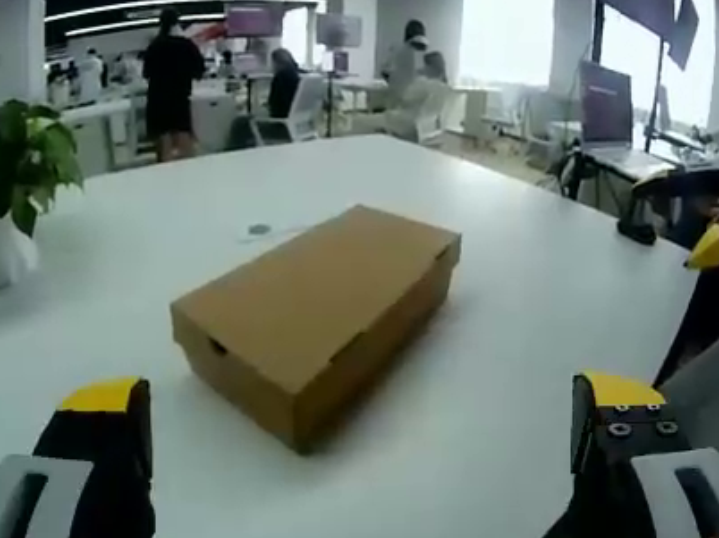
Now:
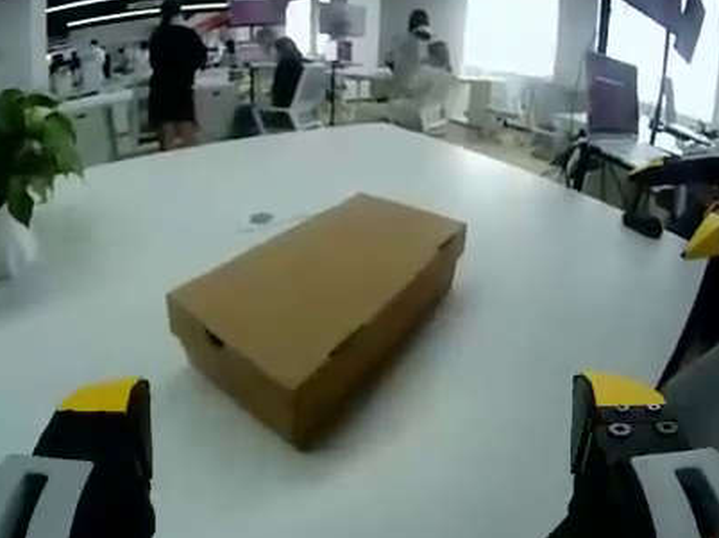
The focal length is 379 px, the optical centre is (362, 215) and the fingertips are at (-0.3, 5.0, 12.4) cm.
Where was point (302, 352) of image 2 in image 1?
[302, 359]
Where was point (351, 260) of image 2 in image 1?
[349, 270]
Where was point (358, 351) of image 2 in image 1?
[357, 357]
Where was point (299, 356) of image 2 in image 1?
[300, 363]
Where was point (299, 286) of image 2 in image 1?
[299, 296]
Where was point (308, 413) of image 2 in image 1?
[308, 418]
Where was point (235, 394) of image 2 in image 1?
[236, 400]
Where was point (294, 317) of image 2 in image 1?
[294, 325]
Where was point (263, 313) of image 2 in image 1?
[265, 322]
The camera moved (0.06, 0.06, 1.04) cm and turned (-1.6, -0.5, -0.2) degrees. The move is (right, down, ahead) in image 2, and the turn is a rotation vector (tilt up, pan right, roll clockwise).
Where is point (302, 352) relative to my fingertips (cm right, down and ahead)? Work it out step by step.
Same point in image 1: (302, 359)
Lens distortion: small
Corrected for the turn = (302, 359) rotated by (1.6, 0.5, 0.2) degrees = (305, 347)
Shift in y = 347 - 352 = -5 px, too small to triangulate
Depth ≈ 24.8 cm
Right of the camera ≈ -4.2 cm
Down from the camera ≈ 9.5 cm
From the fingertips = (right, down, depth) - fingertips = (-4.2, 9.5, 24.8) - (-0.3, 5.0, 12.4) = (-3.9, 4.5, 12.4) cm
Between the fingers? no
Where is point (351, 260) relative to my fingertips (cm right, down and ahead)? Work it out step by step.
Same point in image 1: (349, 270)
Lens distortion: small
Corrected for the turn = (349, 270) rotated by (1.6, 0.5, 0.2) degrees = (352, 259)
Shift in x = 352 - 351 = 1 px, too small to triangulate
Depth ≈ 36.3 cm
Right of the camera = (x - centre x) · depth / focal length = (351 - 362) · 36.3 / 379 = -1.1 cm
Down from the camera = (y - centre y) · depth / focal length = (260 - 215) · 36.3 / 379 = 4.3 cm
From the fingertips = (right, down, depth) - fingertips = (-1.1, 4.3, 36.3) - (-0.3, 5.0, 12.4) = (-0.8, -0.7, 23.9) cm
Between the fingers? no
